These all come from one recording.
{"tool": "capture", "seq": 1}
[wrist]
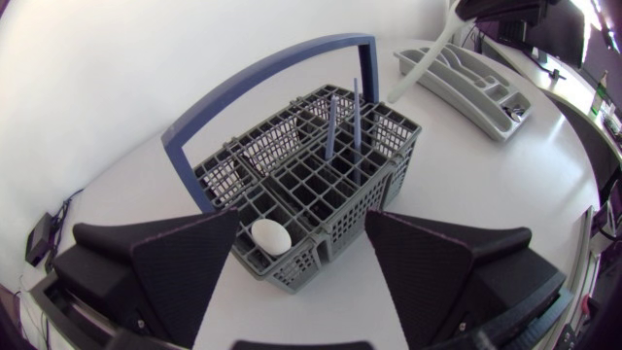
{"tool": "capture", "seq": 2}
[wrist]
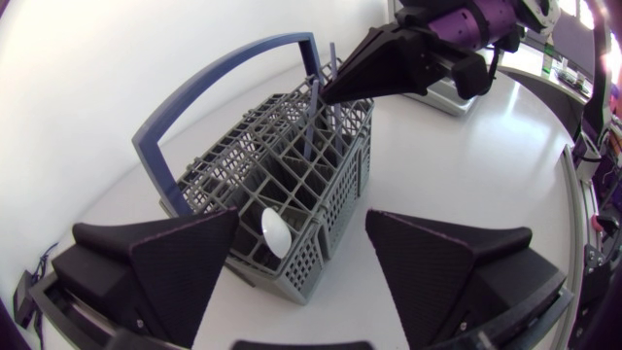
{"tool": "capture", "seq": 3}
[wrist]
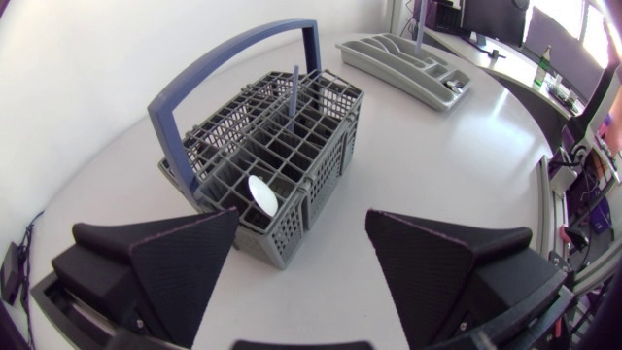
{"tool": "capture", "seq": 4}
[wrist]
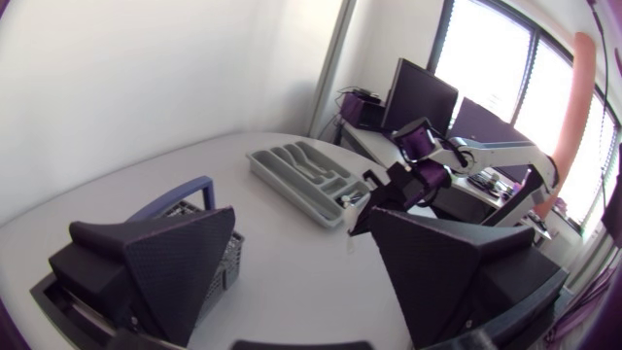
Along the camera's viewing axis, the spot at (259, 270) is four hundred three millimetres out.
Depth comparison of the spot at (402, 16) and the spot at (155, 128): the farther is the spot at (402, 16).
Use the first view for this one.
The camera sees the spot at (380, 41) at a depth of seven hundred sixteen millimetres.
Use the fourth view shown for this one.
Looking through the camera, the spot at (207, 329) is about two hundred sixty-one millimetres away.
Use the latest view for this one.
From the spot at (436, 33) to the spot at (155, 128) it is two thousand three hundred thirty-nine millimetres.
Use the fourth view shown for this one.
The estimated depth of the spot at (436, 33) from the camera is one thousand five hundred ninety-eight millimetres.
